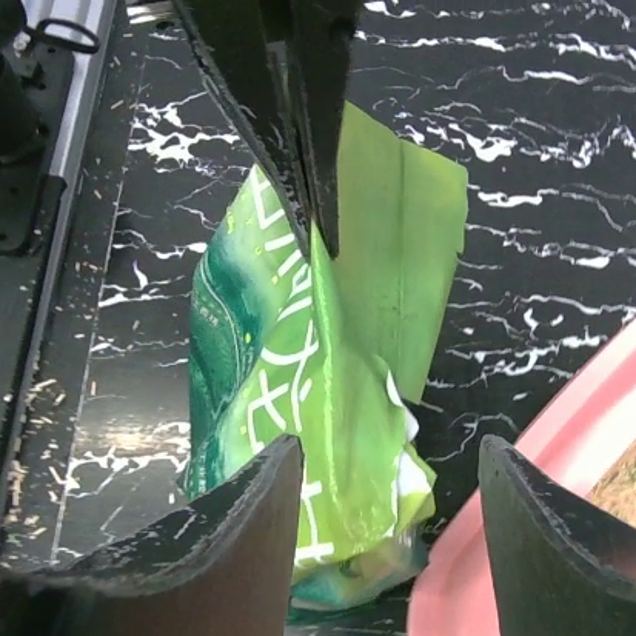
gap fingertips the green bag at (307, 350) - 67 millimeters
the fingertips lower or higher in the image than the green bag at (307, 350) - lower
